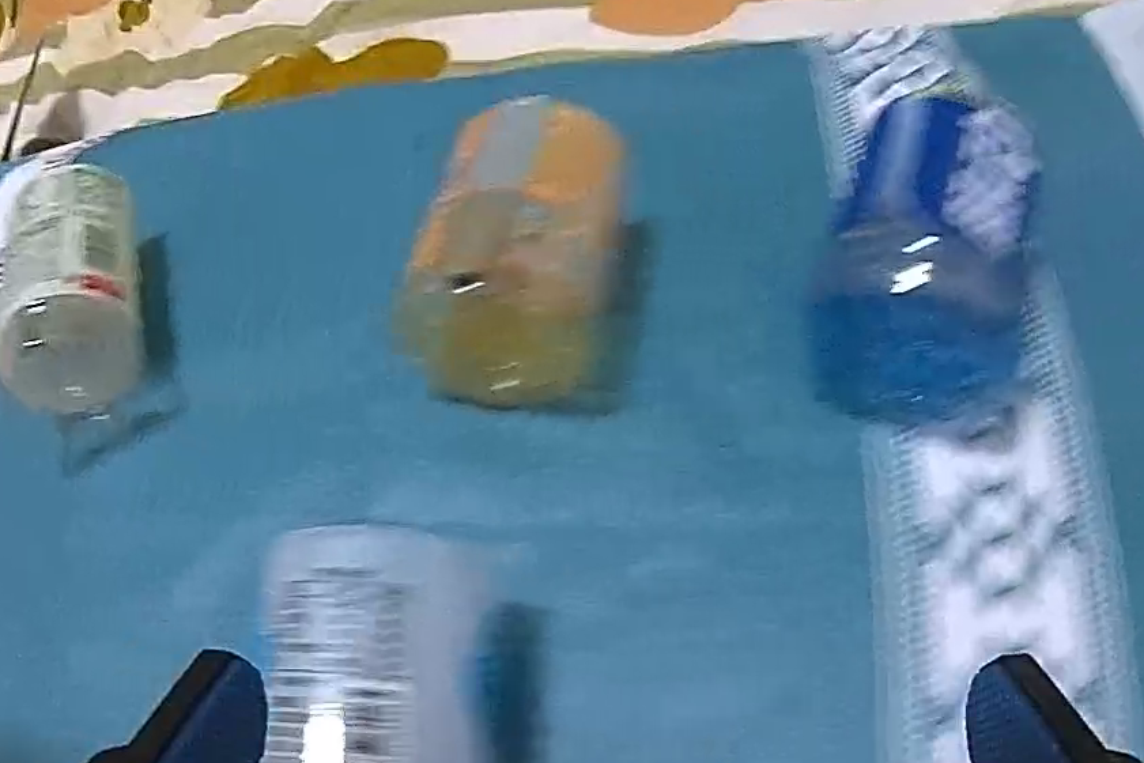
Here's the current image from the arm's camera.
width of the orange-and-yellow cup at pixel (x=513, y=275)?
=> For the orange-and-yellow cup at pixel (x=513, y=275), the width is 2.4 in.
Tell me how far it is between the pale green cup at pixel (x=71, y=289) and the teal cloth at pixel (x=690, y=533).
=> A string stretched from the pale green cup at pixel (x=71, y=289) to the teal cloth at pixel (x=690, y=533) would measure 9.1 in.
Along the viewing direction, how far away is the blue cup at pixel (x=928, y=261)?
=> The photo places the blue cup at pixel (x=928, y=261) at a depth of 7.9 in.
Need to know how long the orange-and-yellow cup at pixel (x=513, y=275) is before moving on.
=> The estimated length of the orange-and-yellow cup at pixel (x=513, y=275) is 3.9 in.
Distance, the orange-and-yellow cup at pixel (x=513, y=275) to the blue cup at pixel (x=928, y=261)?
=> The actual distance between the orange-and-yellow cup at pixel (x=513, y=275) and the blue cup at pixel (x=928, y=261) is close to 4.3 in.
